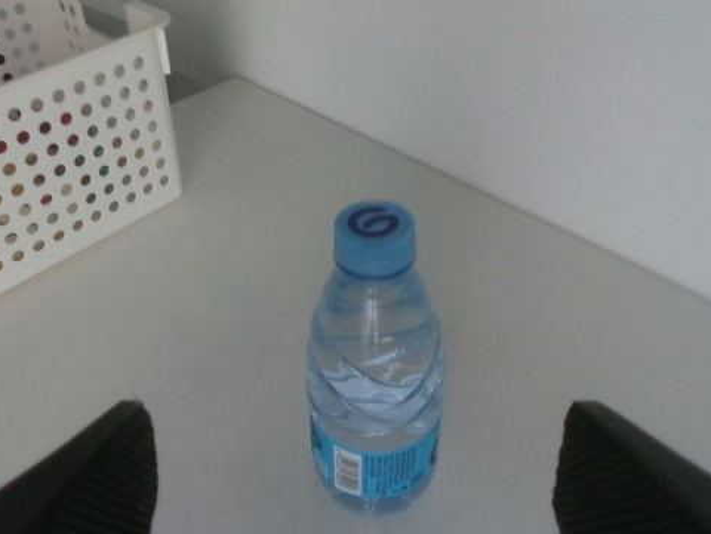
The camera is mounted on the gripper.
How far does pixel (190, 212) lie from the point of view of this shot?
Maybe 54.1 centimeters.
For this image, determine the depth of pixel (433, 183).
I'd say 57.0 centimeters.
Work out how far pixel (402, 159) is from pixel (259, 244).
My estimate is 16.6 centimeters.
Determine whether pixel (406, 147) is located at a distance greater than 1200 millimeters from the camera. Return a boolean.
False
